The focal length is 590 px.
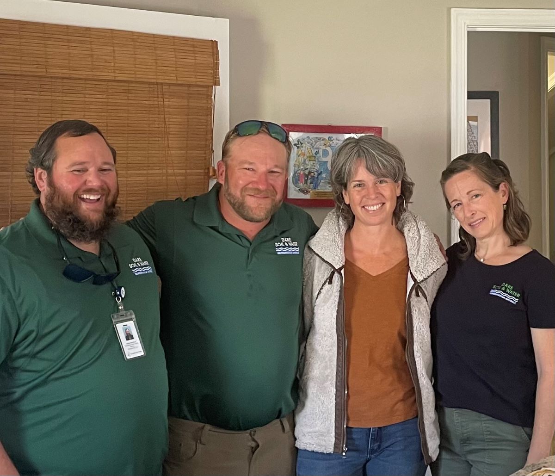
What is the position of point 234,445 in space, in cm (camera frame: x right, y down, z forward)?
(-15, 70, 199)

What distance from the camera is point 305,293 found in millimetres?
2154

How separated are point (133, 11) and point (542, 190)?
287 cm

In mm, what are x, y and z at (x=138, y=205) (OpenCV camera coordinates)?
(-591, -138, 2502)

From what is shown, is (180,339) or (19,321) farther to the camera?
(180,339)

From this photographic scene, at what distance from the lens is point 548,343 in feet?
6.17

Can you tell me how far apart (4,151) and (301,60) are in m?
1.35

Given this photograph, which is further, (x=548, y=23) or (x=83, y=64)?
(x=548, y=23)

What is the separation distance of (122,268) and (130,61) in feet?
3.49

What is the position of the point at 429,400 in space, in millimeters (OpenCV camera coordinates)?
(522, 556, 2008)

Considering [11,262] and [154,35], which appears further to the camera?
[154,35]

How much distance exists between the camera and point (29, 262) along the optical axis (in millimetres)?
1565

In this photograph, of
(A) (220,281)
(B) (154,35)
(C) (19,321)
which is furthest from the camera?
(B) (154,35)

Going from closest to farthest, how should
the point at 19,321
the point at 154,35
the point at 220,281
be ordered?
the point at 19,321, the point at 220,281, the point at 154,35

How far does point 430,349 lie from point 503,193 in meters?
0.61

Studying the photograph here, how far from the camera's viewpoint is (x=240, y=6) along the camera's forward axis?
8.75 ft

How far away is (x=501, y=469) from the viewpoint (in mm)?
1919

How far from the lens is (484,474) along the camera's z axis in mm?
1944

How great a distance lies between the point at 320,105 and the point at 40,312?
168cm

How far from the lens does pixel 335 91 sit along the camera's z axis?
277cm

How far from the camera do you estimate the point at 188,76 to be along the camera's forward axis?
8.30ft

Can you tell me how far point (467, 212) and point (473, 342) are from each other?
455 millimetres

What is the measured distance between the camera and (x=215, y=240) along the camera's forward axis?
207 cm
